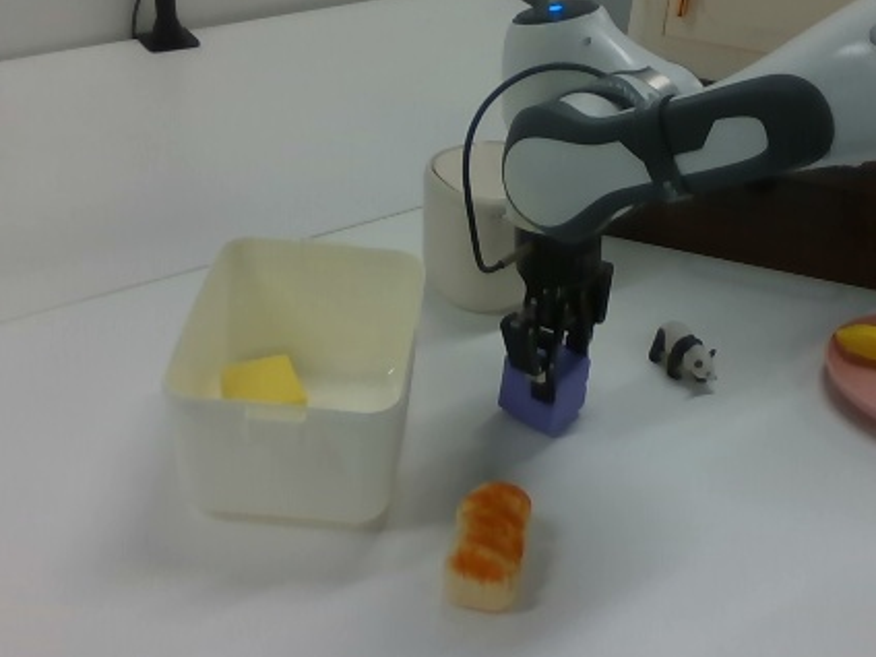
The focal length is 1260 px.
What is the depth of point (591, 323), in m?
1.141
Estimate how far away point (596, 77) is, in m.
0.946
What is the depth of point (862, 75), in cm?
73.7
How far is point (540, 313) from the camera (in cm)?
106.9
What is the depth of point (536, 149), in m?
0.863
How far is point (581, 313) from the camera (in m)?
1.120
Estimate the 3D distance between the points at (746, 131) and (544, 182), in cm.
15.6
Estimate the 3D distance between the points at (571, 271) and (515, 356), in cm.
9.5
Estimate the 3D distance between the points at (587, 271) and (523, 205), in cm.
18.5
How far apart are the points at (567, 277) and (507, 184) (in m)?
0.179
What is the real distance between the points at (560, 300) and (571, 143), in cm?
25.9
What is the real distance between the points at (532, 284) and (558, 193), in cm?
21.2
